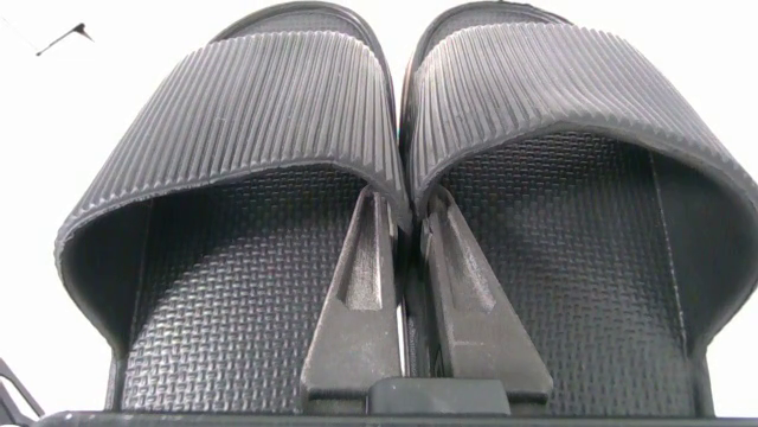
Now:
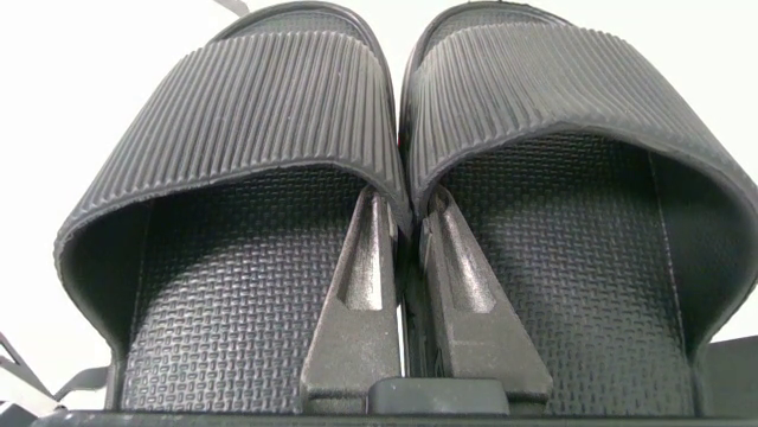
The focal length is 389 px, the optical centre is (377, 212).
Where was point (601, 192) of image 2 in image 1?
moved
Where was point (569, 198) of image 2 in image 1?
moved
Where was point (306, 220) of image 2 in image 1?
moved
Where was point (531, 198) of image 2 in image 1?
moved
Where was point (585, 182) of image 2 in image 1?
moved
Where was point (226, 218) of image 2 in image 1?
moved
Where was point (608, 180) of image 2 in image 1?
moved
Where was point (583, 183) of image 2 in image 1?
moved
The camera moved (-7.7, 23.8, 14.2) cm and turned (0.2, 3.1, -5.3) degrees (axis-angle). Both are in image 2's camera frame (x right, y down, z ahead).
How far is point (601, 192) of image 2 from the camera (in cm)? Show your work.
Match in image 1: it moved, so can't triangulate
Estimated depth ≈ 12.8 cm
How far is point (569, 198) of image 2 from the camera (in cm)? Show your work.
Match in image 1: it moved, so can't triangulate
Estimated depth ≈ 12.8 cm
